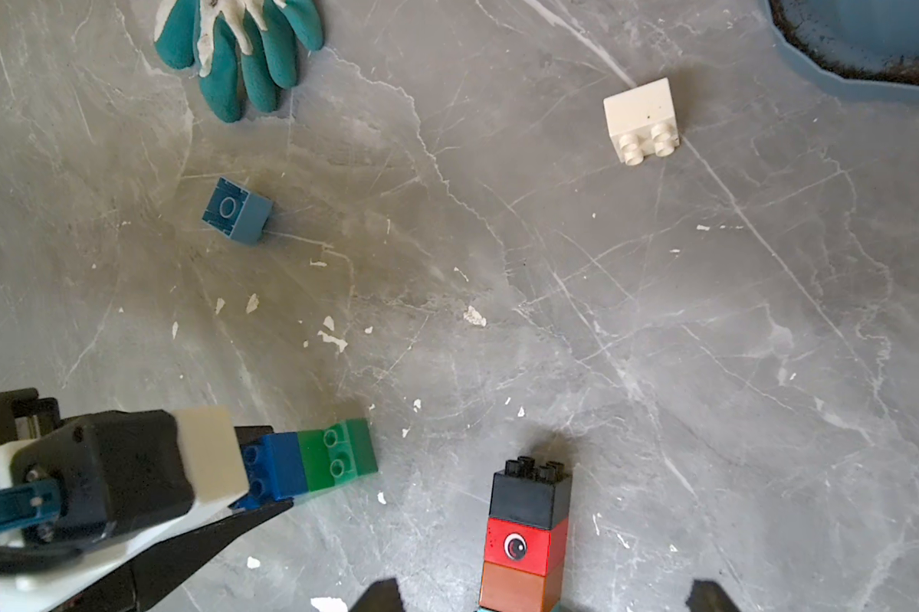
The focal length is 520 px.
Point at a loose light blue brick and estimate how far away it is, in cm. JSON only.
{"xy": [236, 211], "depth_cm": 34.4}
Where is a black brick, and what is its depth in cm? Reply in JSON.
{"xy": [530, 493], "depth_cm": 24.2}
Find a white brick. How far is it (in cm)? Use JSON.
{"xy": [646, 119], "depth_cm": 25.0}
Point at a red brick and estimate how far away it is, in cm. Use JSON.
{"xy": [526, 541], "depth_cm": 23.9}
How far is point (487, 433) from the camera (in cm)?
29.0
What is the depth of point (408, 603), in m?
0.29
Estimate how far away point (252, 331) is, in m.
0.35
